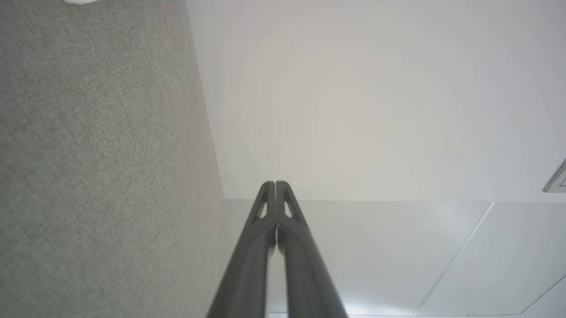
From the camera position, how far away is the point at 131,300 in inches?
7.82

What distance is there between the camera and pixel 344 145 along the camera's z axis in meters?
0.641

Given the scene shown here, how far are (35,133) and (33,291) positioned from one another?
0.284 feet

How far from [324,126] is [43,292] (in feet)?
1.875

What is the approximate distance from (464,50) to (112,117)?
620mm

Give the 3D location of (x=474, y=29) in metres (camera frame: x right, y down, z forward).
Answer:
(0.383, -0.260, 0.439)

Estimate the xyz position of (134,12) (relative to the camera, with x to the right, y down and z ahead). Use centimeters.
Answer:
(-12.6, -12.5, 18.3)

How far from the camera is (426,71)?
50.1cm

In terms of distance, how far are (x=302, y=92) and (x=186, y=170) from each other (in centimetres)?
36.8

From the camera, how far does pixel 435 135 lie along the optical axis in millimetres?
593

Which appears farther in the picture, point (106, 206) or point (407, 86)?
point (407, 86)

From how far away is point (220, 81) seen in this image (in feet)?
1.861

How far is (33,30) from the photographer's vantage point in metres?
0.106

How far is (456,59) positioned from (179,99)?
55.6 cm

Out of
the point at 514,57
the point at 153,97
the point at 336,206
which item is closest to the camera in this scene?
the point at 153,97

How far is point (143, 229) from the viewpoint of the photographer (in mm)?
208

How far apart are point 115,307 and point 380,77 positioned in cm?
58.1

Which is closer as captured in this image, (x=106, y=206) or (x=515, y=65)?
(x=106, y=206)

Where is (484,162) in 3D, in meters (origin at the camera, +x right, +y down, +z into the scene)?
(0.552, 0.010, 0.626)

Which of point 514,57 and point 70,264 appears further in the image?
point 514,57

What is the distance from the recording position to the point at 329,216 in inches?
31.80

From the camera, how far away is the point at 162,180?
0.775 feet

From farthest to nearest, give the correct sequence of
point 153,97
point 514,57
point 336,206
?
point 336,206 > point 514,57 > point 153,97
